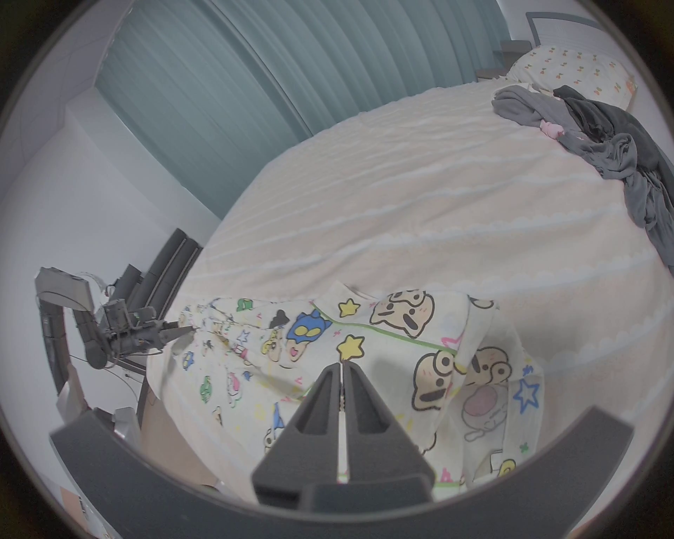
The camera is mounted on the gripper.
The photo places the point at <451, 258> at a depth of 17.2 cm.
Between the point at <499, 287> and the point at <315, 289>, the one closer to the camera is the point at <499, 287>.
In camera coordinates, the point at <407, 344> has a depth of 11.5 cm.
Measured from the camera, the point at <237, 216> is 72.1 cm away.
